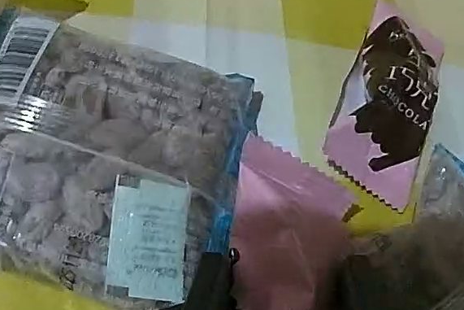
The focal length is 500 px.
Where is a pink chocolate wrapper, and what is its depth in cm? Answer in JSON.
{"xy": [377, 133], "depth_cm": 16.2}
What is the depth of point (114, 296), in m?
0.111
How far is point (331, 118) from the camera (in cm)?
17.2
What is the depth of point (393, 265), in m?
0.127
